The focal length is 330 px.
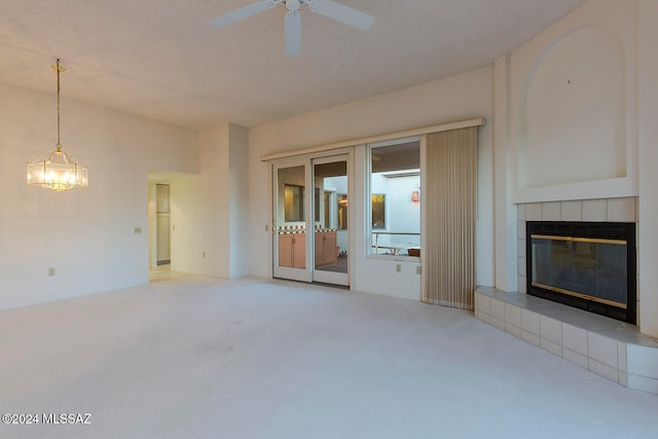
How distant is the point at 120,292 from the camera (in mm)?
5020

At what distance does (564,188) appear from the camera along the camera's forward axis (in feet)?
9.77

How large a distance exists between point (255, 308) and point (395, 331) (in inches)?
69.0

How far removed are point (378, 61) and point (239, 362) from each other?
3.38m

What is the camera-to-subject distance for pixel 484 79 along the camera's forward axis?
3.89 meters

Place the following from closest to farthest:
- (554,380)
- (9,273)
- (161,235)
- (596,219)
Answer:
1. (554,380)
2. (596,219)
3. (9,273)
4. (161,235)

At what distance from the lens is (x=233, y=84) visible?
430cm

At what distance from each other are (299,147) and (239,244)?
2159 millimetres

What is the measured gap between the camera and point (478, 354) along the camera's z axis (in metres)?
2.65

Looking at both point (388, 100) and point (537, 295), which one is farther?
point (388, 100)

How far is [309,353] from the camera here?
8.87ft

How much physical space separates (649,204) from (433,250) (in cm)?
216

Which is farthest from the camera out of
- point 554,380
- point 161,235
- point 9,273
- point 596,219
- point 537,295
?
point 161,235

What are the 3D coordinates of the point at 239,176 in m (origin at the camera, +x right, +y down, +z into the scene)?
(-1.71, -0.82, 6.21)

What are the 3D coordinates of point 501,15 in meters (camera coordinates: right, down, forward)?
(1.53, -1.81, 2.91)

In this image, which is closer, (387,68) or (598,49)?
(598,49)

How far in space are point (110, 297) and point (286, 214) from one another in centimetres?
294

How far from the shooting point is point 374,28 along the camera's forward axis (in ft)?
10.1

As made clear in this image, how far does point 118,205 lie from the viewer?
5312 millimetres

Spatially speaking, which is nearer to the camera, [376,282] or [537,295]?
[537,295]

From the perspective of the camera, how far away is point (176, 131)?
6.11 meters

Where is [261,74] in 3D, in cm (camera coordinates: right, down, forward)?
(-83, -179, 403)

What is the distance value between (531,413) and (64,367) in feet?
10.5
